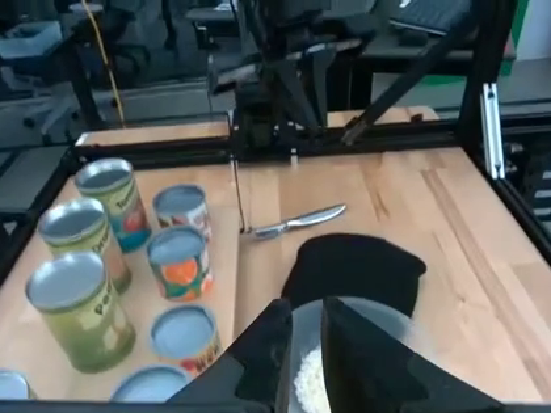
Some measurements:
Q1. After the wrist spins the camera 360 degrees about its viewing axis, where does the green can located at (71, 294) appear, left or right?
A1. left

Q2. Would a line sliding down from the top of the photo reach the green can located at (71, 294) before the blue-topped can located at (106, 184)?
A2. no

Q3. In a NumPy image array indexed as img[row, col] with row 0 at the top, is the row index of the blue-topped can located at (106, 184) larger than that of the green can located at (71, 294)?
A3. no

